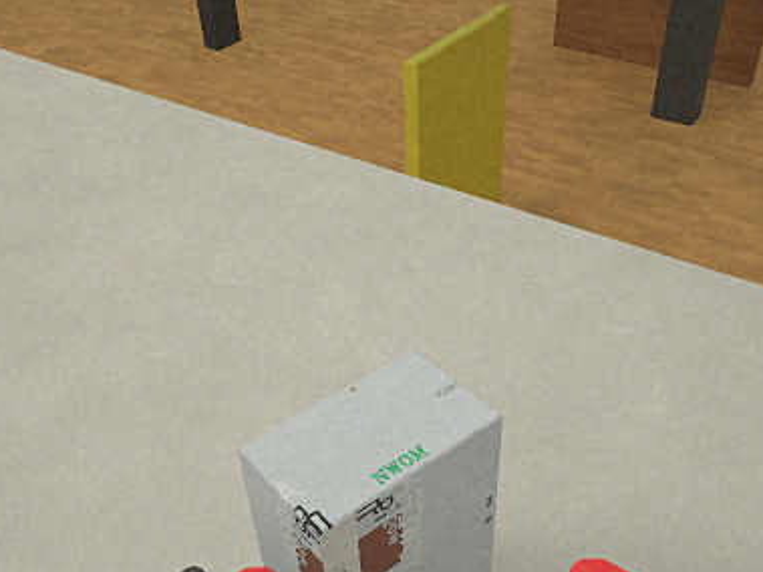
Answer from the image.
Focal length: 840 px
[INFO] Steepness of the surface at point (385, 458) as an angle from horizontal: 0°
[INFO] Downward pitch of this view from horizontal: 36°
